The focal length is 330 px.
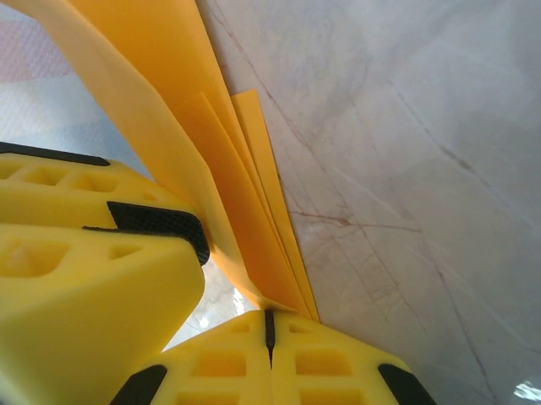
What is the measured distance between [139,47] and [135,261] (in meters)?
0.05

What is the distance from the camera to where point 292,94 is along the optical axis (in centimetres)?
6.1

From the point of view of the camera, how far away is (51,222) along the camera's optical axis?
0.08m

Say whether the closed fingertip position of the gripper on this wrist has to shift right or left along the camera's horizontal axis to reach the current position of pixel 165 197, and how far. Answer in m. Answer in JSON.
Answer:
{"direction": "left", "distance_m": 0.027}

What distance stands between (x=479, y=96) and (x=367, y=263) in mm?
35

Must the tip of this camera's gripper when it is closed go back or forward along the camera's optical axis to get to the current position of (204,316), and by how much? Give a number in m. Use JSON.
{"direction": "forward", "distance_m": 0.032}

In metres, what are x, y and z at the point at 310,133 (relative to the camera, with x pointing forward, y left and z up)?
(0.062, -0.008, 0.013)

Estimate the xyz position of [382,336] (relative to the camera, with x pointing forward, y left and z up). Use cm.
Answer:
(7.1, -2.5, -2.8)

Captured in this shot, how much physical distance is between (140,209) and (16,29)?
0.11 meters

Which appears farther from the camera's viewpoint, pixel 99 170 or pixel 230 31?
pixel 99 170

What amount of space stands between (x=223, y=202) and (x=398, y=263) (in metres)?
0.04

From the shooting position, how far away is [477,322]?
2.18 inches

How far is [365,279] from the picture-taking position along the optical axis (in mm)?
67

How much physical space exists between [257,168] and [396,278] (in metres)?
0.04

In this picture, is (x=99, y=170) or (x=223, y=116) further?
(x=99, y=170)

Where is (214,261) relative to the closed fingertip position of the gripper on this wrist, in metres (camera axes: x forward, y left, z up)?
(0.010, 0.018, 0.017)

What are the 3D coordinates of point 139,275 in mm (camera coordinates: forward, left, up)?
(61, 23, -13)

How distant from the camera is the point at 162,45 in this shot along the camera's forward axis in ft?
0.23

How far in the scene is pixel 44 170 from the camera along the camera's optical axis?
3.44 inches

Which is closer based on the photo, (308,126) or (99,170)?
(308,126)

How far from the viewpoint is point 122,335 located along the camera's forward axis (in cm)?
6.0

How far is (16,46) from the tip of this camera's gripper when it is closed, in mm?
155

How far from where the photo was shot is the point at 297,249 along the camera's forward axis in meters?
0.08

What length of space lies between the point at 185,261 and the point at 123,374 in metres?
0.02

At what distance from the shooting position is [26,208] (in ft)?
0.25
